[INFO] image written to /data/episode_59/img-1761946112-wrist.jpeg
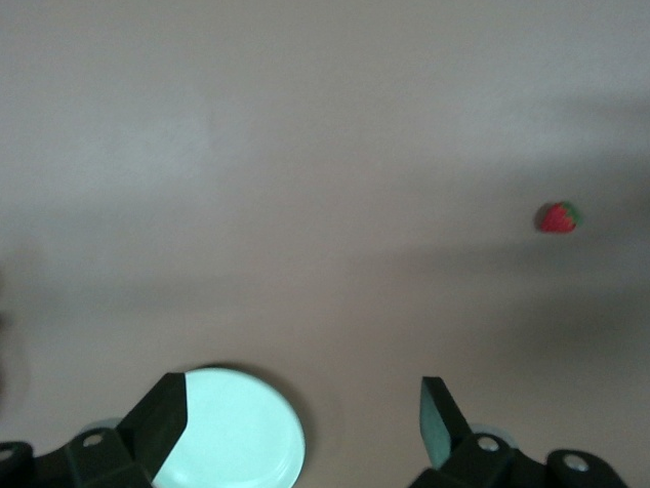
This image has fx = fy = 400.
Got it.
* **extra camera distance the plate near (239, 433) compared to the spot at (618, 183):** 7.2 centimeters.
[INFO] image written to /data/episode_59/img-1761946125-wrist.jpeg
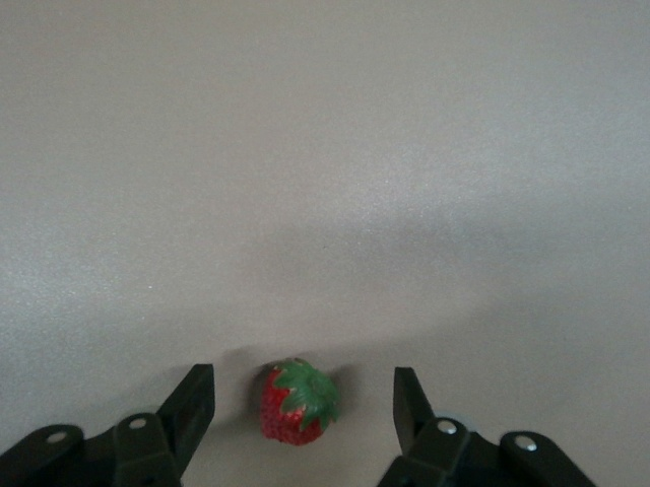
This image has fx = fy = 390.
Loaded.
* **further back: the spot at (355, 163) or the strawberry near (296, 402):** The spot at (355, 163).
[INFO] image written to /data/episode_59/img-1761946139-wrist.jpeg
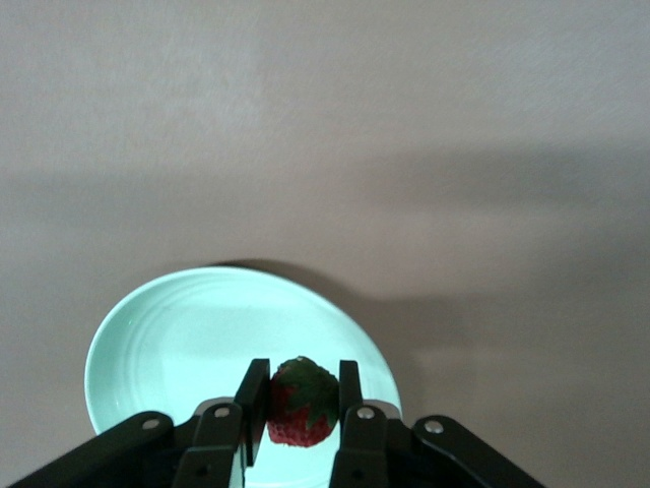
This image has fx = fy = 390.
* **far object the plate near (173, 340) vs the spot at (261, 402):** The plate near (173, 340).
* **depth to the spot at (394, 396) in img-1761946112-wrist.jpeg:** 47.0 centimeters.
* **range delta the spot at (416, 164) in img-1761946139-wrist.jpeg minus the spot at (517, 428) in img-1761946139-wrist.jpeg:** -4.4 centimeters.
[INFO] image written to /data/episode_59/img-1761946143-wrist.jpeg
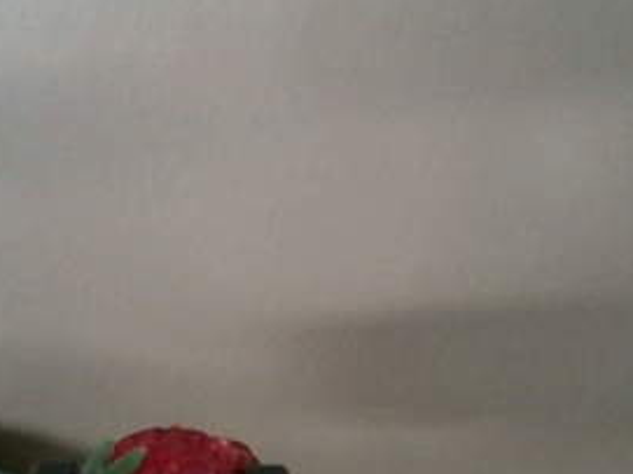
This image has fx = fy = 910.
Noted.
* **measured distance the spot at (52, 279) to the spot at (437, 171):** 10.0 centimeters.
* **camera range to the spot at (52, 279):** 22.8 centimeters.
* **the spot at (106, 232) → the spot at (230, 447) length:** 8.4 centimeters.
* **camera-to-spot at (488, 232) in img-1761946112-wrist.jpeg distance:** 42.6 centimeters.
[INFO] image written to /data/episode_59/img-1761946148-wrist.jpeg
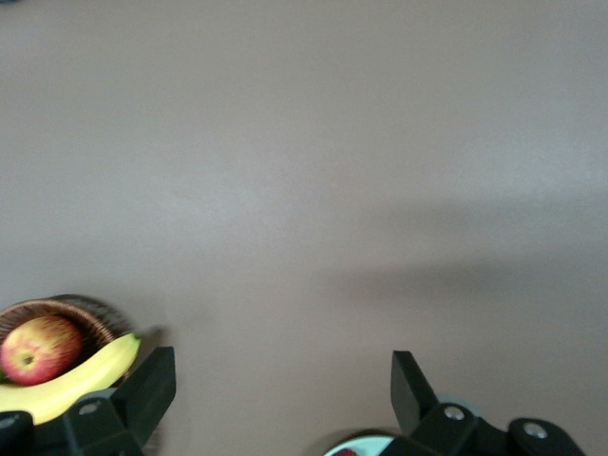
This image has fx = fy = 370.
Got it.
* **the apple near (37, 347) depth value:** 39.9 centimeters.
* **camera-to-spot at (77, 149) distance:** 45.1 centimeters.
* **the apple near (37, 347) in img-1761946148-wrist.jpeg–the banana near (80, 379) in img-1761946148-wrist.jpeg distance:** 6.1 centimeters.
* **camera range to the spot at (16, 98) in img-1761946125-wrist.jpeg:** 16.1 centimeters.
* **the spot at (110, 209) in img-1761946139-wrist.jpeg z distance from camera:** 23.6 centimeters.
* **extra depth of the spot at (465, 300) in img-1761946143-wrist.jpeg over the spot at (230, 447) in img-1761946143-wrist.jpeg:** 6.6 centimeters.
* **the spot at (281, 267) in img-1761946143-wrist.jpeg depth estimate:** 22.4 centimeters.
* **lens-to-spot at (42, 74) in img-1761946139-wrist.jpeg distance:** 21.5 centimeters.
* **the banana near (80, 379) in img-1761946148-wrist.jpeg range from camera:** 39.1 centimeters.
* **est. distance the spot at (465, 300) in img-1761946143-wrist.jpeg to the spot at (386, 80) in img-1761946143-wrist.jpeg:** 5.7 centimeters.
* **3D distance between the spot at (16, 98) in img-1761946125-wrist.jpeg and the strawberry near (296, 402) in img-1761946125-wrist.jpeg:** 16.7 centimeters.
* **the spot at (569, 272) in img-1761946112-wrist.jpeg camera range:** 43.2 centimeters.
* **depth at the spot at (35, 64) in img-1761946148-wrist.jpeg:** 44.8 centimeters.
